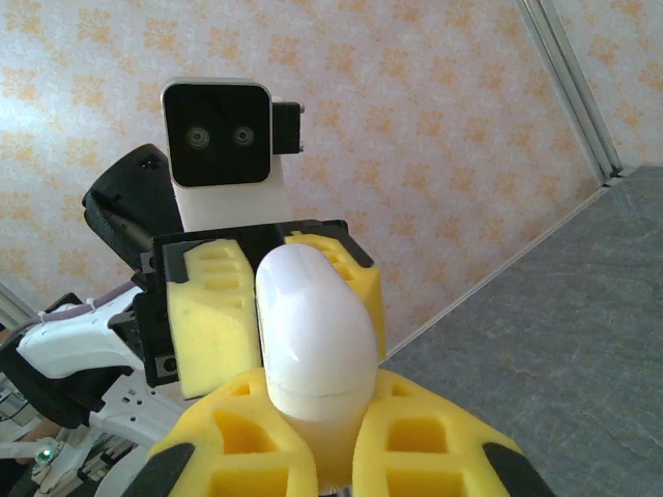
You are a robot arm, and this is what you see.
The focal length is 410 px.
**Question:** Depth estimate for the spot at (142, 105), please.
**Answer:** The camera is 643 mm from the spot at (142, 105).

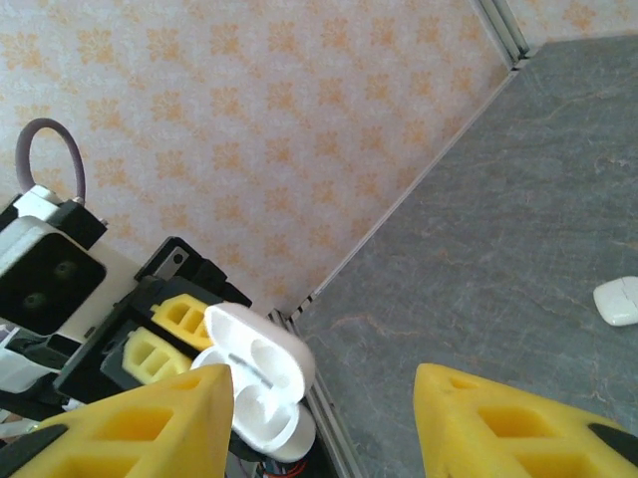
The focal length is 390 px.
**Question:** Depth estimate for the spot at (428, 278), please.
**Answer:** The camera is 579 mm from the spot at (428, 278).

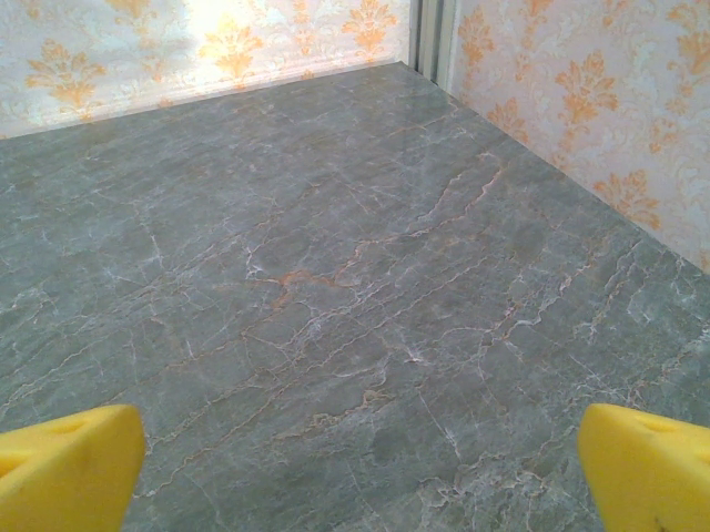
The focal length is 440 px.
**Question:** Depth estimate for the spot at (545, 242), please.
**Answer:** The camera is 252 mm from the spot at (545, 242).

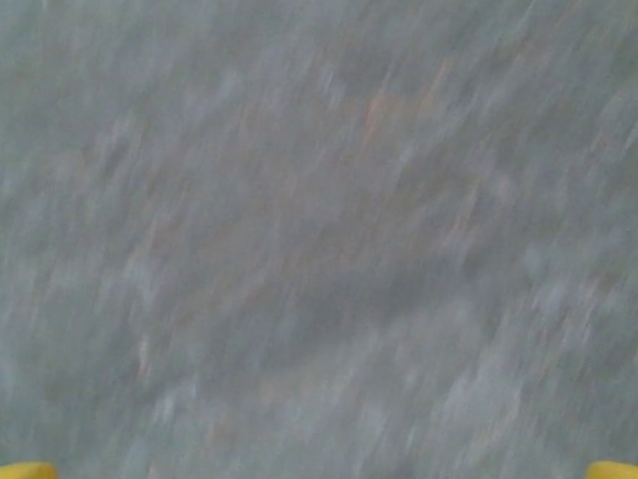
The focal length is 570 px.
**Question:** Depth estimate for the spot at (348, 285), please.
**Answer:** The camera is 272 mm from the spot at (348, 285).

